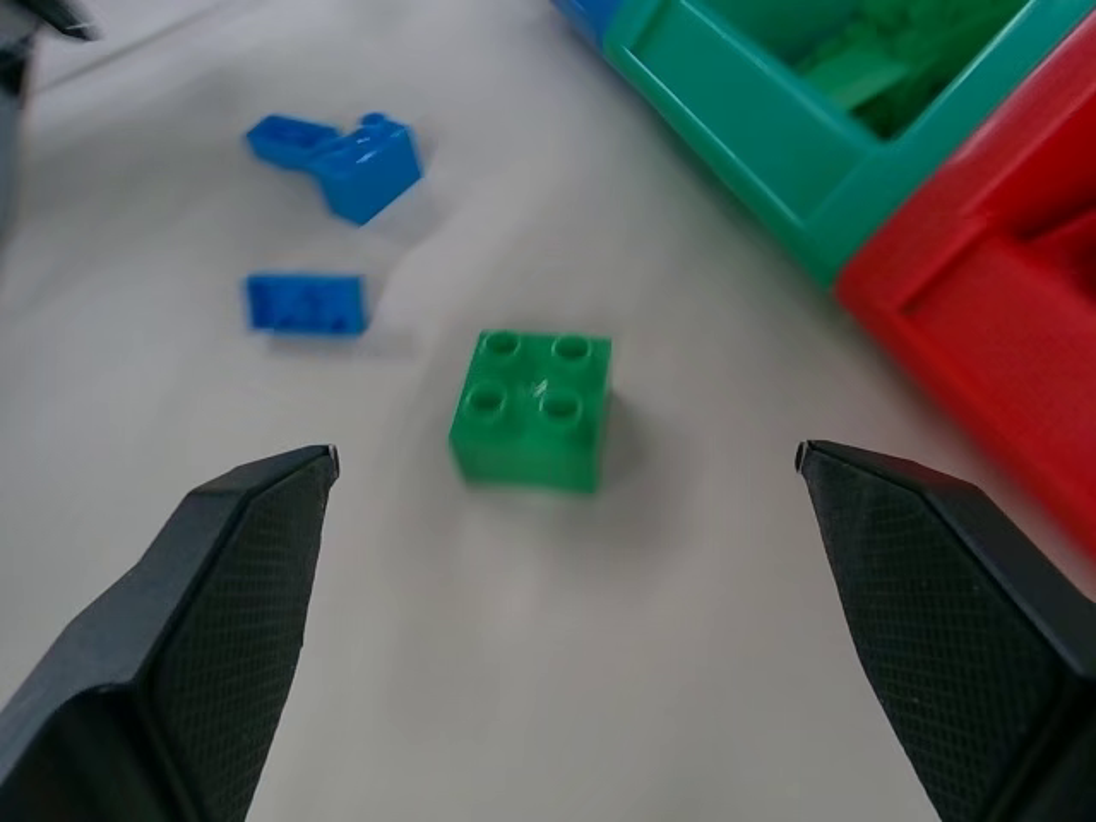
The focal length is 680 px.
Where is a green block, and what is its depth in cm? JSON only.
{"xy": [533, 406], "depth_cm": 14.0}
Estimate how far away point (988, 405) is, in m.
0.116
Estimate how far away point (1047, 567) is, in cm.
6.3
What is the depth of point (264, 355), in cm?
18.0
